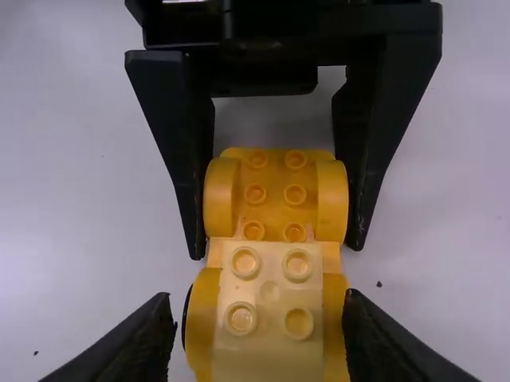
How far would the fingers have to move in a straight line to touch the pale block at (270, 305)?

0.8 cm

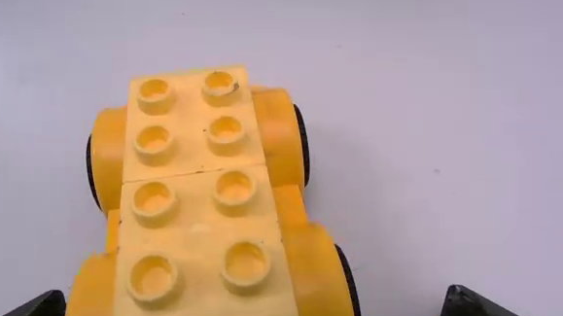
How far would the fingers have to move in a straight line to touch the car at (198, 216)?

3.5 cm

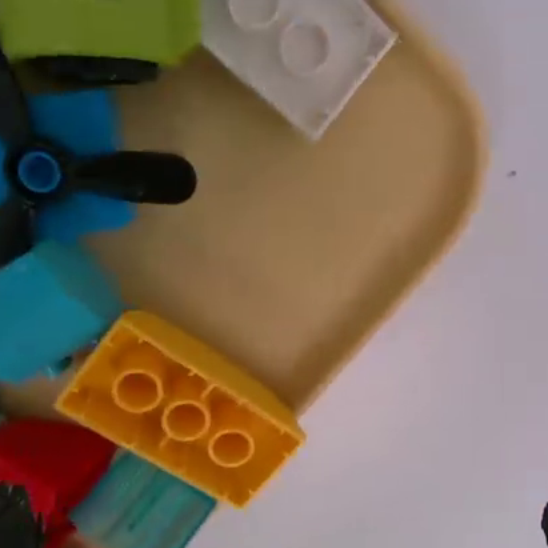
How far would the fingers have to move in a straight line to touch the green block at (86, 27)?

10.2 cm

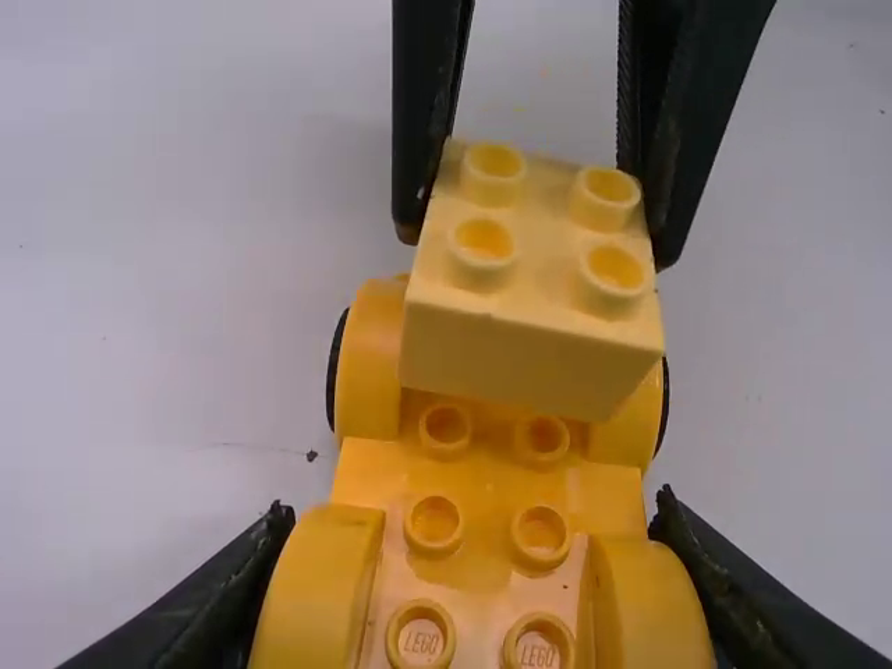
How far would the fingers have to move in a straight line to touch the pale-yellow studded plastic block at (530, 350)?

4.2 cm

